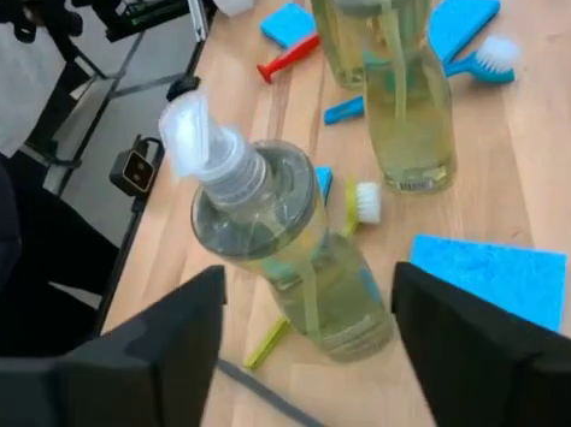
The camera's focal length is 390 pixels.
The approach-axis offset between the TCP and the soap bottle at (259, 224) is 54 mm.
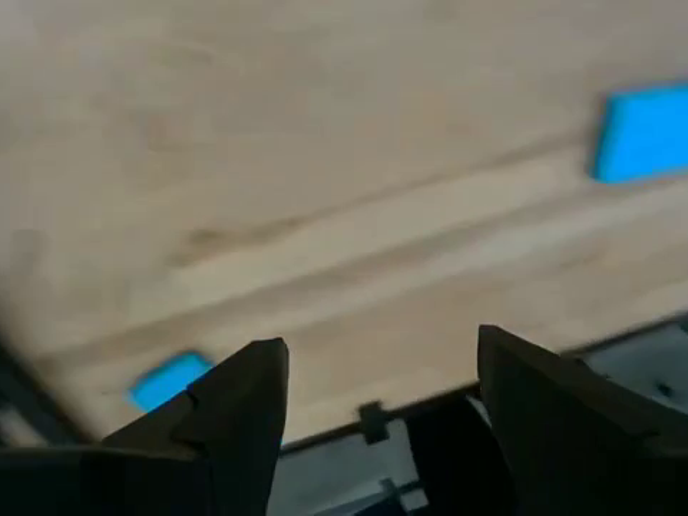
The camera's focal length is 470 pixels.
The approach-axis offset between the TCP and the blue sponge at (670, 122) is 242 mm.
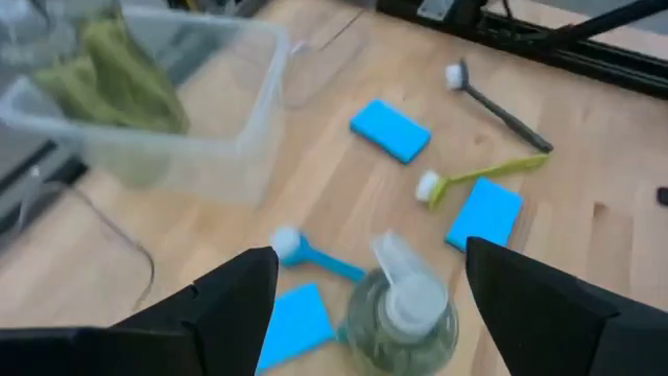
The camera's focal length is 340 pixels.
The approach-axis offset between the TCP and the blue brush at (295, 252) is 233 mm.
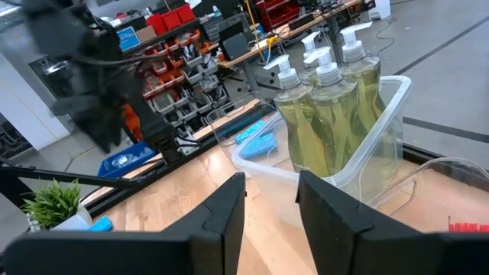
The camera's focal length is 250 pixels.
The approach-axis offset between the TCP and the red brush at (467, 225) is 126 mm.
